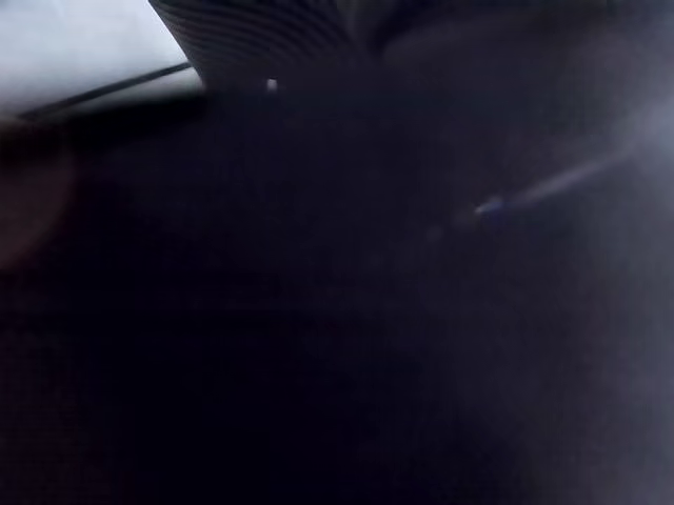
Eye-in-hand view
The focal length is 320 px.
Question: hey which is further back, the spot at pixel (43, 173) or the spot at pixel (259, 290)
Answer: spot at pixel (43, 173)

Question: quick check: the spot at pixel (488, 350) or the spot at pixel (251, 138) closer to cam?
Answer: spot at pixel (488, 350)

Question: What's the 3D distance the spot at pixel (370, 415) to the spot at pixel (543, 481) in centimetres? Digits only.
Answer: 4.6

Question: Depth estimate for the spot at pixel (166, 256), please. (Unit: centimetres) Digits only.
Answer: 7.7

Question: Tell me the distance from the viewpoint to the spot at pixel (370, 415). (Unit: centimetres) Digits only.
Answer: 7.2

